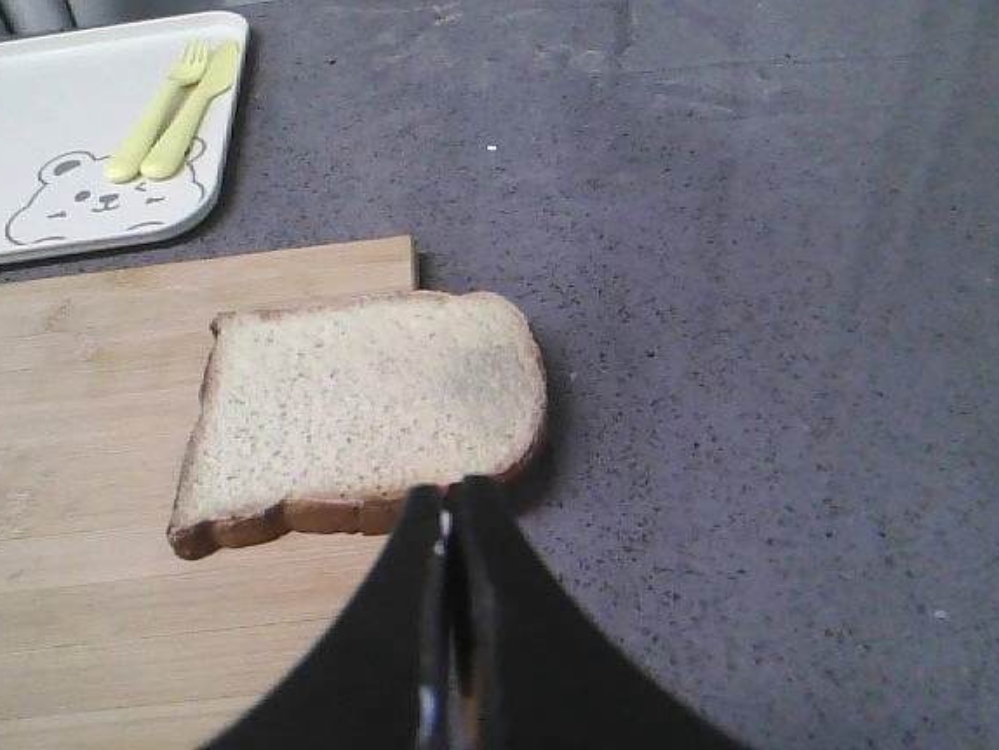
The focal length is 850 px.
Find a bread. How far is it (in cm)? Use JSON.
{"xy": [347, 402], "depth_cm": 33.3}
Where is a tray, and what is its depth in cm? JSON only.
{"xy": [9, 127], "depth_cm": 58.3}
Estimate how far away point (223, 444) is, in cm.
32.5
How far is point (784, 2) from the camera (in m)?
0.579
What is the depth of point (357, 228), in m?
0.463
